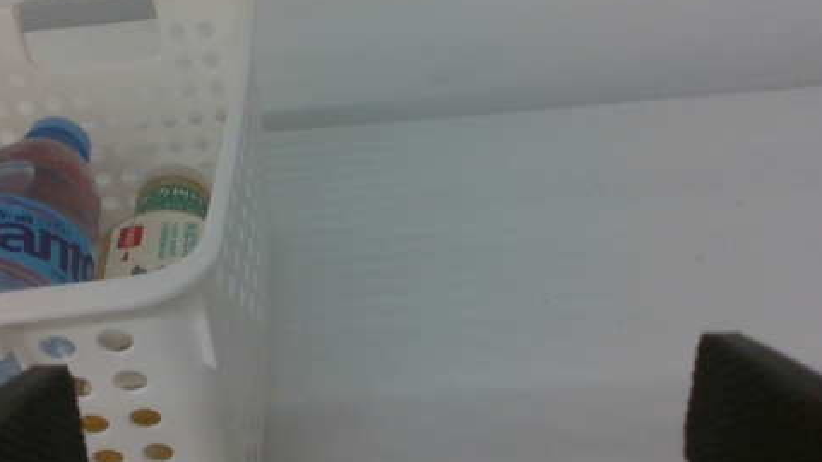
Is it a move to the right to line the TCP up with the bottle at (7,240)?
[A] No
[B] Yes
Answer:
A
